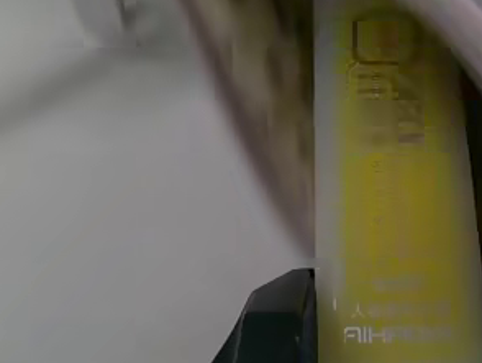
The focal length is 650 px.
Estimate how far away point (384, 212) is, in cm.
9.5
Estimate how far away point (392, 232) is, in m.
0.094
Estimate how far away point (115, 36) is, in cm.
16.8
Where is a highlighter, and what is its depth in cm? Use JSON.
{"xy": [395, 199], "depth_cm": 9.5}
